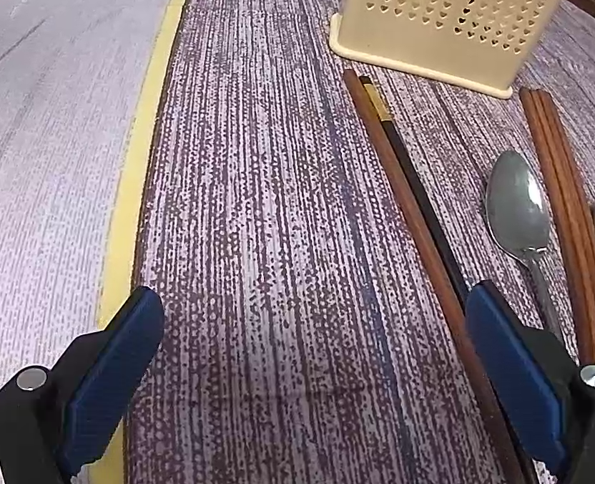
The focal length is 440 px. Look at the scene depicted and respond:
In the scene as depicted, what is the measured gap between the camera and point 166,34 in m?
0.235

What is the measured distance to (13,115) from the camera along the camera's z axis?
176 mm

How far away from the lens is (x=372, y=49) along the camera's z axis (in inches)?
9.84

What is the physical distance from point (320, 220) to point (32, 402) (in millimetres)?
131

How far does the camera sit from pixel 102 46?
0.220 metres

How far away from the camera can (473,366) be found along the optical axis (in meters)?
0.149

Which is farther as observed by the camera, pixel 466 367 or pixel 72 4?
pixel 72 4

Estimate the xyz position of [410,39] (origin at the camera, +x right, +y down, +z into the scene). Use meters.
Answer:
(0.069, -0.122, 0.240)

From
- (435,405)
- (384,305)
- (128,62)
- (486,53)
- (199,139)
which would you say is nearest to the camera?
(435,405)

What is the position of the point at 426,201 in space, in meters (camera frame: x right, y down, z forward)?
(0.058, -0.017, 0.191)

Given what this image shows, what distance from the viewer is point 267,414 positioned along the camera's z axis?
12.9 centimetres

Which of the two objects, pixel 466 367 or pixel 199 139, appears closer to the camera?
pixel 466 367

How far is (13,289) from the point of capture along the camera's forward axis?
132mm

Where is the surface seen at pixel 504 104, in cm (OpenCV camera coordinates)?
(14.0, -8.8, 26.1)

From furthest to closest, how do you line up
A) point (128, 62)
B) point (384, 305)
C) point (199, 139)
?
1. point (128, 62)
2. point (199, 139)
3. point (384, 305)

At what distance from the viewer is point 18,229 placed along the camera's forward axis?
0.145 meters

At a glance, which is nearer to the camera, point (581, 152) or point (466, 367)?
point (466, 367)

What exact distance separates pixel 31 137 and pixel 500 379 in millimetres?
203

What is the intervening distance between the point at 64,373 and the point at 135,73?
18.2cm

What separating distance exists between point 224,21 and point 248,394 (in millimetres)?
229

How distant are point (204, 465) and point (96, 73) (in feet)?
0.639

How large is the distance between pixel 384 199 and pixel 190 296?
9.4 cm

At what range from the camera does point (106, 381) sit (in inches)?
3.17
